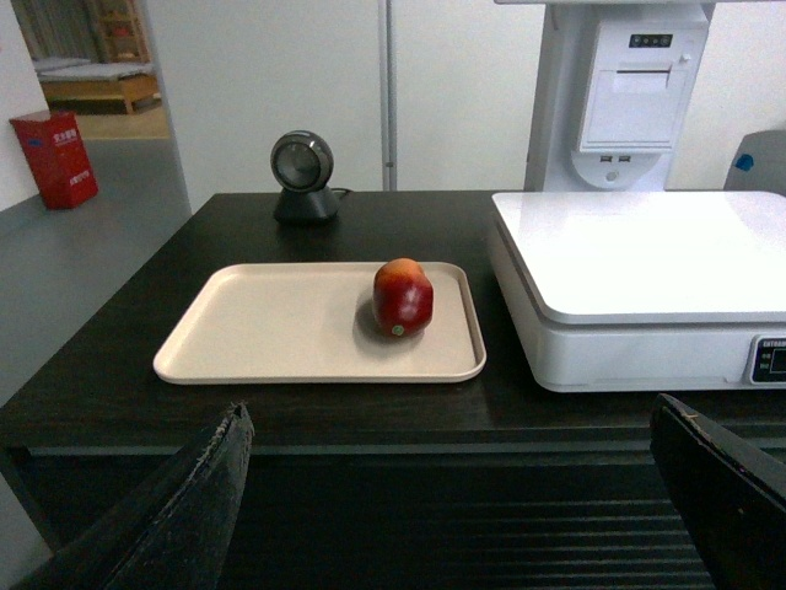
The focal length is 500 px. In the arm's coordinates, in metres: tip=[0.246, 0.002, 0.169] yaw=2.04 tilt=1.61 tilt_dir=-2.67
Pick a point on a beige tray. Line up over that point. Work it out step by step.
Beige tray: at (263, 322)
Going straight down, the gripper lands: below the picture
Gap right in the picture ≈ -0.154 m
Gap up in the picture ≈ 0.370 m
Picture right, in the arm's axes = (cos(yaw), sin(yaw)) = (cos(2.04), sin(2.04)) = (-0.452, 0.892)
Picture up, in the arm's axes = (-sin(yaw), cos(yaw)) = (-0.892, -0.452)
Move = gap right × picture right + gap up × picture up = -0.154 × (-0.452, 0.892) + 0.370 × (-0.892, -0.452) = (-0.260, -0.305) m
Goal = tip + move = (0.246, 0.002) + (-0.260, -0.305) = (-0.014, -0.303) m
Length of the move = √((-0.260)² + (-0.305)²) = 0.401 m
Already lined up (within 0.02 m)? 0.401 ≥ 0.02, so no
